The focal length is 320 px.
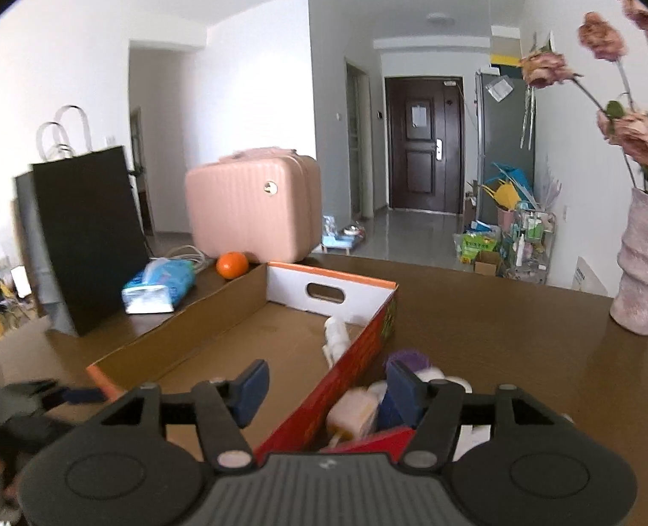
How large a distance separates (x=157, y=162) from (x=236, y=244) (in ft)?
12.419

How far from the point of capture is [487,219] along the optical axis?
2.768 metres

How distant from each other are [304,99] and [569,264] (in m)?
2.489

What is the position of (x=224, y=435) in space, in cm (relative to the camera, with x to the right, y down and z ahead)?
(-2.3, 3.8, 6.1)

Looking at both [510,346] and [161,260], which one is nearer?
[510,346]

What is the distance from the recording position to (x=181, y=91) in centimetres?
313.0

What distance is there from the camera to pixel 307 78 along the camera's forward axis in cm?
256.3

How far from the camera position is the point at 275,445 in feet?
0.650

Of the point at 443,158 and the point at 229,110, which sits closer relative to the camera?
the point at 229,110

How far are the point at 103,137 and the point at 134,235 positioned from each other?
248.7 centimetres

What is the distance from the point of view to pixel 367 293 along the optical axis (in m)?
0.431

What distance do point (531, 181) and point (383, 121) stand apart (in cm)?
262.6

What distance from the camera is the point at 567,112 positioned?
1.290 metres

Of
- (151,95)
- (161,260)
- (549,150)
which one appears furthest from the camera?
(151,95)

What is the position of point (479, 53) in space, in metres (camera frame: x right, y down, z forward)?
(2.209, -3.123, 3.442)

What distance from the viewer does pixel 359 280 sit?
0.437 meters

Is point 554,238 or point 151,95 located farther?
point 151,95

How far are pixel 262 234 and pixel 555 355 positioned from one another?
1.875ft

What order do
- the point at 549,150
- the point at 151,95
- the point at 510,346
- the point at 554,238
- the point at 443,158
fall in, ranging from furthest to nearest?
the point at 443,158 > the point at 151,95 > the point at 549,150 > the point at 554,238 > the point at 510,346

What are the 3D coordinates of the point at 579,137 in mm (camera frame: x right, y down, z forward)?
(1318, -702, 1149)

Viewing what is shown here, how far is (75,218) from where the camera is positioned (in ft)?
1.455

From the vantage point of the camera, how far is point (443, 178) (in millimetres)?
4399

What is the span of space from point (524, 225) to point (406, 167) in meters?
3.138
